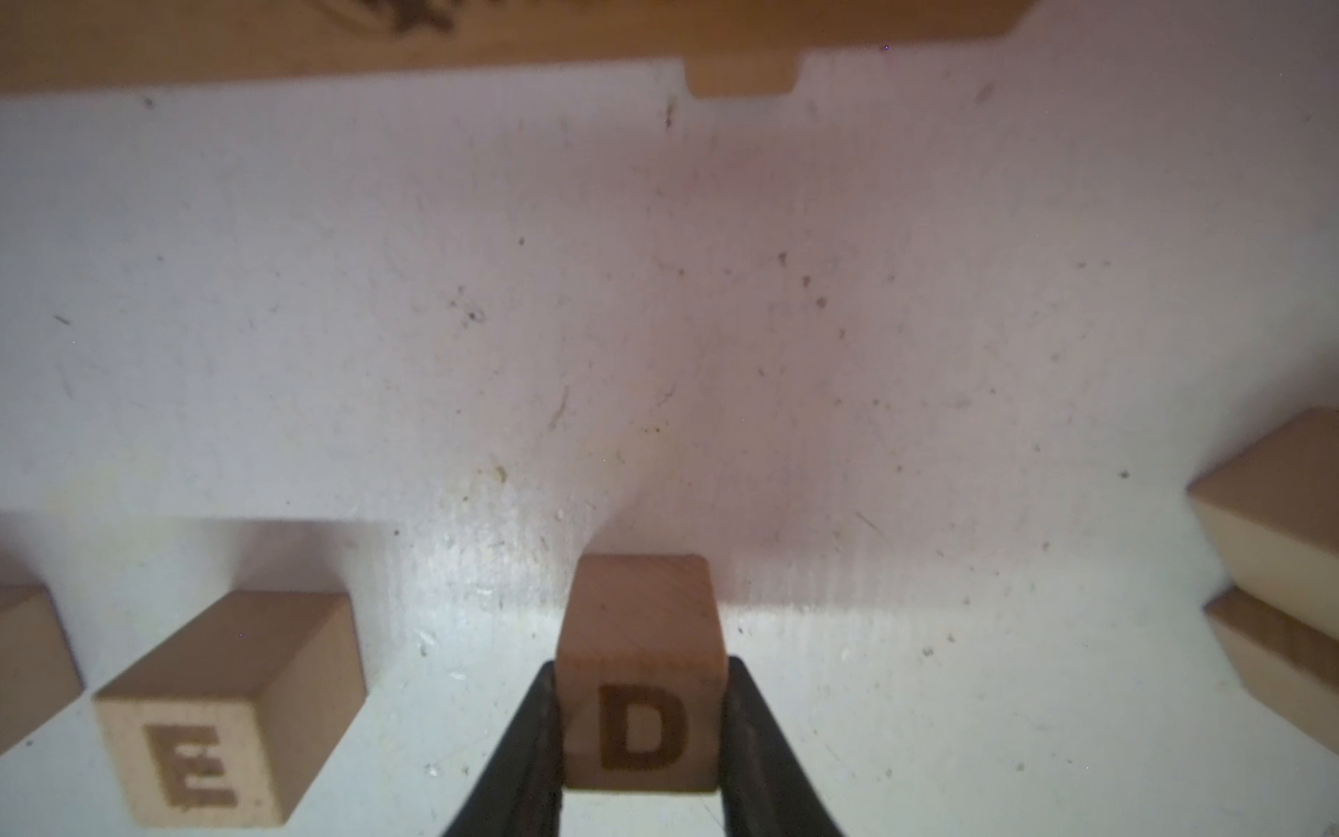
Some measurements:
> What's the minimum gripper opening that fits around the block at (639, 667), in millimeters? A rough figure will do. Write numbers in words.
Twenty-nine millimetres.
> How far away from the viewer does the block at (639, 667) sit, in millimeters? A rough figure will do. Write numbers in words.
Eighty-one millimetres.
